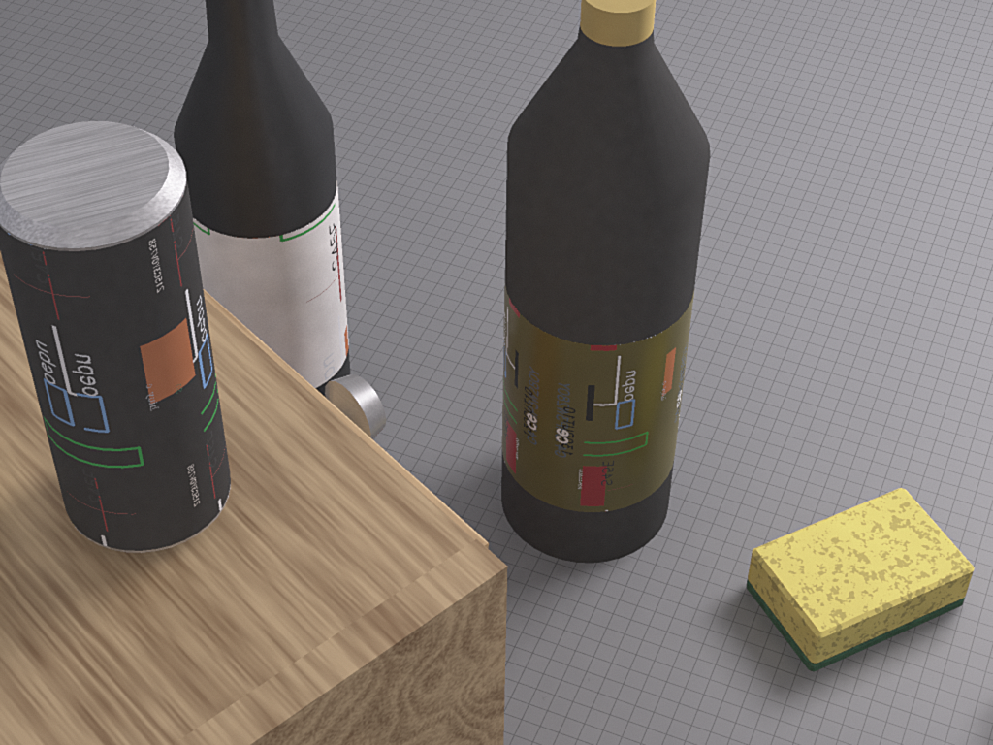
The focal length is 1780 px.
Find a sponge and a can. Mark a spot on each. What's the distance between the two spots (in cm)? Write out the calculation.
Sponge: at (857, 578), depth ~ 86.2 cm
Can: at (116, 331), depth ~ 48.8 cm
Offset in the image plane ~ 30.0 cm
Depth offset = 86.2 - 48.8 = 37.4 cm
Straight-line distance = sqrt(offset in the image plane**2 + depth offset**2) = sqrt(30.0**2 + 37.4**2) = 47.9 cm
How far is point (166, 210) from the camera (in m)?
0.475
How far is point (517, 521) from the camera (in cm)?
91.1
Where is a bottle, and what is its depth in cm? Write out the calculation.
Position in the image: (598, 290)
Edges: (504, 279), (694, 283)
Size in the image = sqrt((694 - 504)**2 + (283 - 279)**2) = 190 px
Real size ~ 8.6 cm
Depth = focal length * real size / size in the image = 1780 * 8.6 / 190 = 80.6 cm
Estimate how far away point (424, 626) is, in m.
0.542
